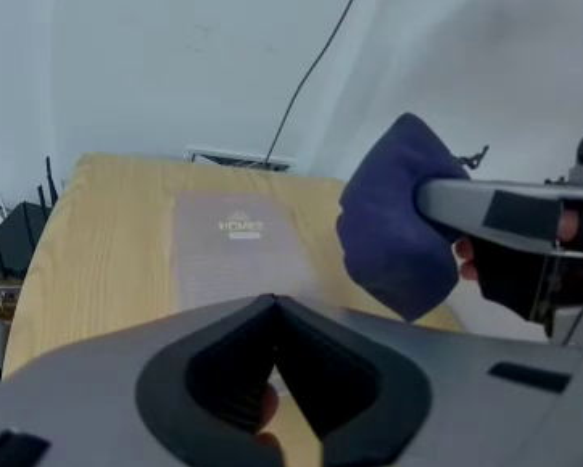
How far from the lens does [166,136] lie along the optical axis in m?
0.516

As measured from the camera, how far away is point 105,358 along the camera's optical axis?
0.188 feet

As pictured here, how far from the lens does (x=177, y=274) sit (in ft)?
0.911

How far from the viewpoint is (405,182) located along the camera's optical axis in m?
0.137

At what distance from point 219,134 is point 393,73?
0.467 metres

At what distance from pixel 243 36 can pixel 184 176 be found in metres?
0.331

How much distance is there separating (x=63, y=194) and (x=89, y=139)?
0.945ft

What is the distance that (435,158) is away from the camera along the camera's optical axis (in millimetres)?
130

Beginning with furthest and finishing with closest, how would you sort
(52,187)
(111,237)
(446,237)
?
(52,187) > (111,237) > (446,237)

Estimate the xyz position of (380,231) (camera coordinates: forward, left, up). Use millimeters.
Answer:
(136, -50, 0)

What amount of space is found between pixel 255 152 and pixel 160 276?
1.535ft

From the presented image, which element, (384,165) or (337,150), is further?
(337,150)

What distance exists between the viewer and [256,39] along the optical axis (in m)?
0.413

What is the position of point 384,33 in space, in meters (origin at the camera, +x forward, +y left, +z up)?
(0.434, -0.233, 0.459)

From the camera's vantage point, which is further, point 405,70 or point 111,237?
point 405,70

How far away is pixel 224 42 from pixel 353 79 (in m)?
0.320

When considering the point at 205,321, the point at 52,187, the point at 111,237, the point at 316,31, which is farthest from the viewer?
the point at 52,187

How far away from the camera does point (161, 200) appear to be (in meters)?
0.348

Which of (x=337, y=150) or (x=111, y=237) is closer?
(x=111, y=237)

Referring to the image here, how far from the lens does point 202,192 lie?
39.5cm

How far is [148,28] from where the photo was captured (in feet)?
1.054

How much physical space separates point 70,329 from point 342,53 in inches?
27.75

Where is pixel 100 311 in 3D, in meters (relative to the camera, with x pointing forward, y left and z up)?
(0.212, 0.192, -0.090)
